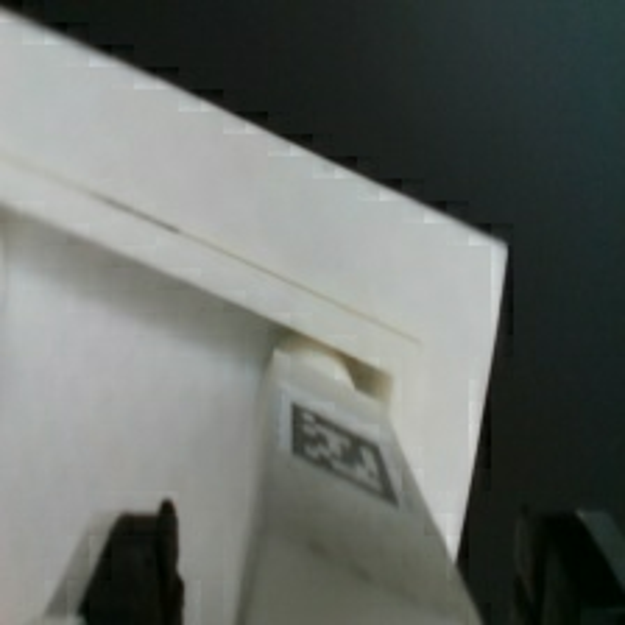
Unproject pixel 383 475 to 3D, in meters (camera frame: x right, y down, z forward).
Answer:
(0.013, 0.019, 0.089)

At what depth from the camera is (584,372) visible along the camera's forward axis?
0.16 m

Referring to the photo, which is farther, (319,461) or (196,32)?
(196,32)

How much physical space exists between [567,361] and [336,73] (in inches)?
3.91

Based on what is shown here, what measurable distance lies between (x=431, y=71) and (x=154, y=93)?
87 millimetres

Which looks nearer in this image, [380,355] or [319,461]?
[319,461]

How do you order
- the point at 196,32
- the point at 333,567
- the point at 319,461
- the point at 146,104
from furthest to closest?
the point at 196,32 → the point at 146,104 → the point at 319,461 → the point at 333,567

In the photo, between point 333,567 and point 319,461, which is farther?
point 319,461

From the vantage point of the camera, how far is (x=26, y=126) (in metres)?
0.11

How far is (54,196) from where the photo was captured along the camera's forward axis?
11.3 cm

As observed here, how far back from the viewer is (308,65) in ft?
0.47

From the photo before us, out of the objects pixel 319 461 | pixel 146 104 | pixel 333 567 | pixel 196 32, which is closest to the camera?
pixel 333 567

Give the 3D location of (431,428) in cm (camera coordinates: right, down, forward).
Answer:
(3.2, 1.9, 12.5)

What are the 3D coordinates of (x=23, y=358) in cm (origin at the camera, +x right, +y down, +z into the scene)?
(-9.3, 0.9, 14.1)

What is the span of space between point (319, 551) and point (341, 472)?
2.1 cm

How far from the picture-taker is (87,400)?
0.14 m

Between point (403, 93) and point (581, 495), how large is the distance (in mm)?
105

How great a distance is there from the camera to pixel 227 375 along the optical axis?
0.478ft

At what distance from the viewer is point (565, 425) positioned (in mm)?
159

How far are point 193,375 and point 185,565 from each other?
3.7 cm

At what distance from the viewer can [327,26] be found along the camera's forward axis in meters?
0.14

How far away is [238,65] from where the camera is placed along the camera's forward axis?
5.57 inches

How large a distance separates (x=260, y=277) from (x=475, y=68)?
0.08 metres
